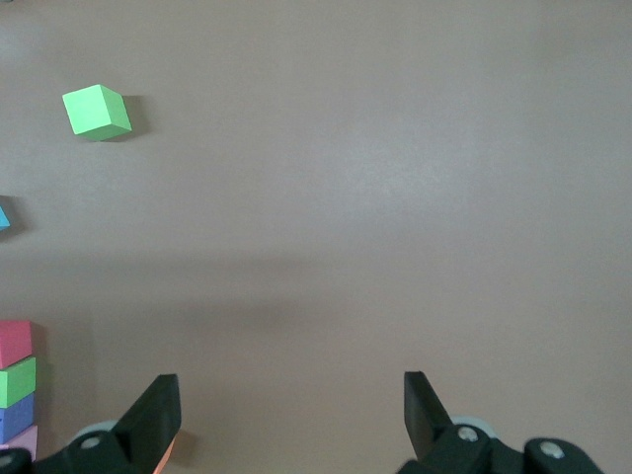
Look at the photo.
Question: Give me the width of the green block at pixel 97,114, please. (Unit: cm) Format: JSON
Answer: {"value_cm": 8.1}

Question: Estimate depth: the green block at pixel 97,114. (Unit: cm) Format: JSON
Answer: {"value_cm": 56.3}

